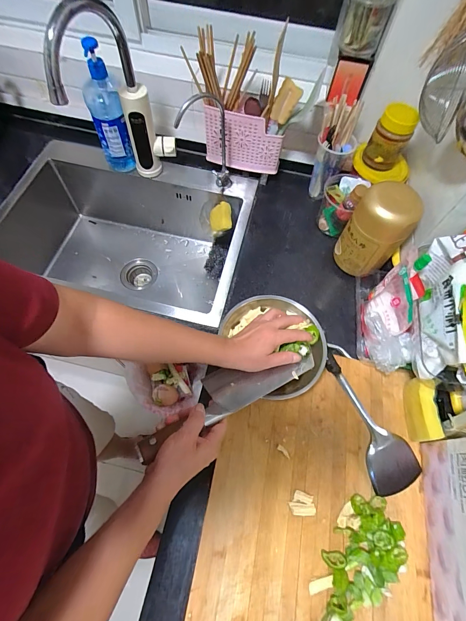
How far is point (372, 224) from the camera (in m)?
0.580
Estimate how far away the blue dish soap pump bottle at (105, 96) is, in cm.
71.1
